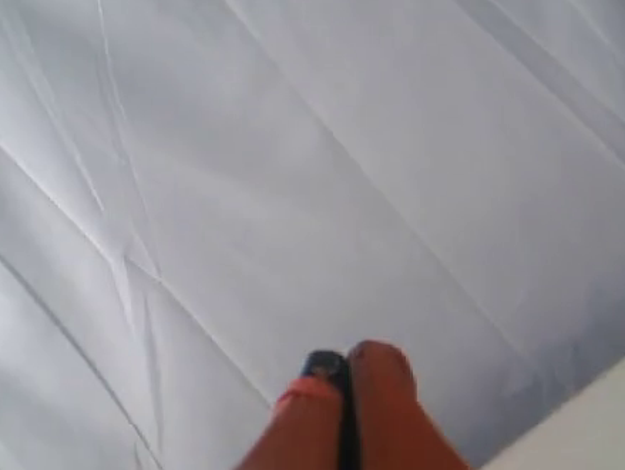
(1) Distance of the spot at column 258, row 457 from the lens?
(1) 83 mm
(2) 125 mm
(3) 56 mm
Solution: 1
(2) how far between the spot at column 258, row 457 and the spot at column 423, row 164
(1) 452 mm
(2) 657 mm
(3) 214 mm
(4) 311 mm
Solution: 2
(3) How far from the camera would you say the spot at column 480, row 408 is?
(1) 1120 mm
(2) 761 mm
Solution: 2
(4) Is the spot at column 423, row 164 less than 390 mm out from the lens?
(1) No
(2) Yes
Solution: 1
